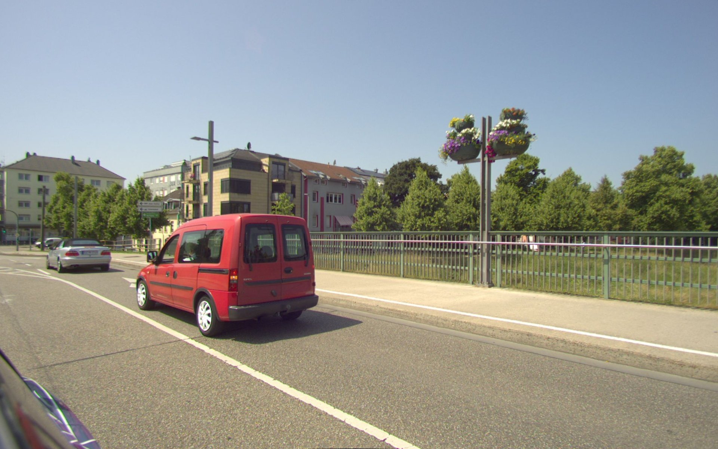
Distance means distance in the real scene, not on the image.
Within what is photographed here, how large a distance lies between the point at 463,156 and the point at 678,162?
67.7 metres

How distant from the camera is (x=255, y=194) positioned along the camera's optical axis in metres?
46.5

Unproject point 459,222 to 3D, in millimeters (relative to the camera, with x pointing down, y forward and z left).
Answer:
(-55, 37841, -10731)

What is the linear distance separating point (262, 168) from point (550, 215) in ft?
118

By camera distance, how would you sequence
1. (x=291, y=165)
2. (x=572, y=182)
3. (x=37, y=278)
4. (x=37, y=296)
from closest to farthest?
1. (x=37, y=296)
2. (x=37, y=278)
3. (x=291, y=165)
4. (x=572, y=182)

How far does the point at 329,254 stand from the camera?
5.50 m

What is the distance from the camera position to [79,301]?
837 cm

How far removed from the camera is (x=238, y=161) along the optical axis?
4638 centimetres

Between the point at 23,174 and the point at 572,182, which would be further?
the point at 23,174

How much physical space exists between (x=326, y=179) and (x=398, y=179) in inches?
434

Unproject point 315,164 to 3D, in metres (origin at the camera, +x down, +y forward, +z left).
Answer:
(-9.30, 61.06, 6.21)

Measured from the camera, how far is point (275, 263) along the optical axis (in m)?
4.56

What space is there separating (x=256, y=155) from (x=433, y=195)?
2890 centimetres

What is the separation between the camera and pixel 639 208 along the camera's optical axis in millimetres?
54335

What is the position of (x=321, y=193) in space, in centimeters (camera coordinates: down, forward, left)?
(-417, 5411, 461)

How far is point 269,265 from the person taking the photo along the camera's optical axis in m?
4.60

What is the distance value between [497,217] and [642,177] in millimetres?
31532

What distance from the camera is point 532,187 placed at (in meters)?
58.2

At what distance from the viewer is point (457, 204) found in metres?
39.9

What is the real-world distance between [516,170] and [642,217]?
18.2 m

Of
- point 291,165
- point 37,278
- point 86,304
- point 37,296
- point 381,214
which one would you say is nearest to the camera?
point 86,304

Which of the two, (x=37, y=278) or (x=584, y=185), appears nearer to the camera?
(x=37, y=278)

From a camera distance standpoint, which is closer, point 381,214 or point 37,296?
point 37,296
